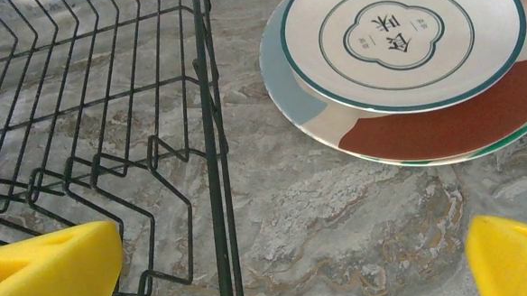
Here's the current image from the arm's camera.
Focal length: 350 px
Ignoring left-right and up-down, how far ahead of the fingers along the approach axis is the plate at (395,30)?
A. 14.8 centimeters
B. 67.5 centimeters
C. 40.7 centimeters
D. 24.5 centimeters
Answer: D.
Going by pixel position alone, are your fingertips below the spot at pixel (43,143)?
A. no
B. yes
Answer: B.
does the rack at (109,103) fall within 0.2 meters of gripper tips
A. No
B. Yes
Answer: A.
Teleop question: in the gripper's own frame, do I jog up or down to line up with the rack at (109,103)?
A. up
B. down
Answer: B.
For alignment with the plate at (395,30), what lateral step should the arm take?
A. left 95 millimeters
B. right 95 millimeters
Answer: B.
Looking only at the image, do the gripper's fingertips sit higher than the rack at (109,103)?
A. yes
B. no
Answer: B.
